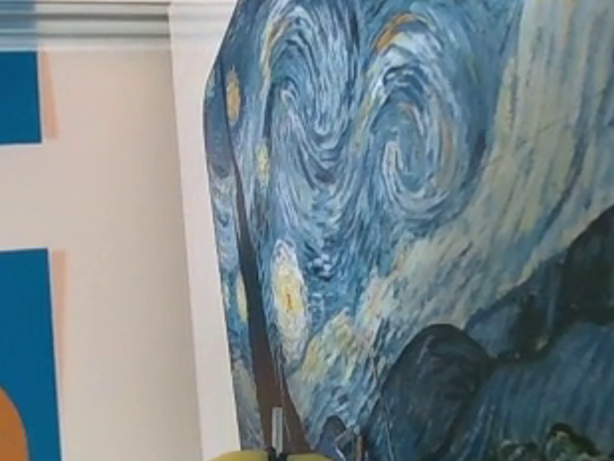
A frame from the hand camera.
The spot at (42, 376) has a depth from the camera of 76 cm.
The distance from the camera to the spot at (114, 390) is 77 cm.
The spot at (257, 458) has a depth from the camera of 9 cm.
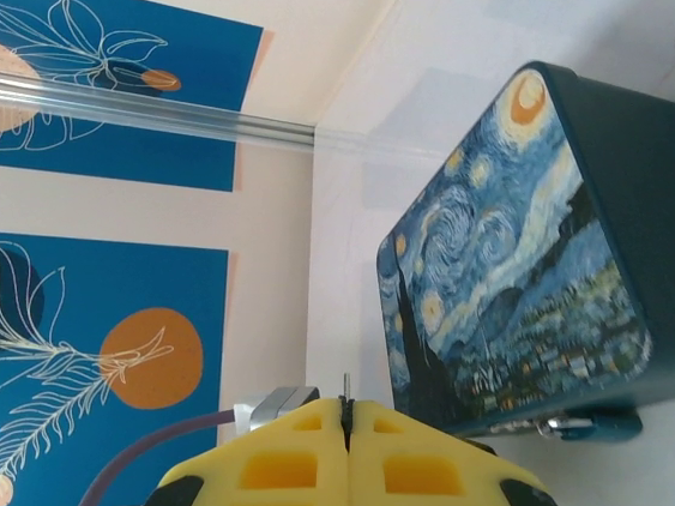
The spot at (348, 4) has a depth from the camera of 58 cm.
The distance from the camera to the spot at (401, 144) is 49 cm.
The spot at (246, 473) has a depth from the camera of 7 cm.
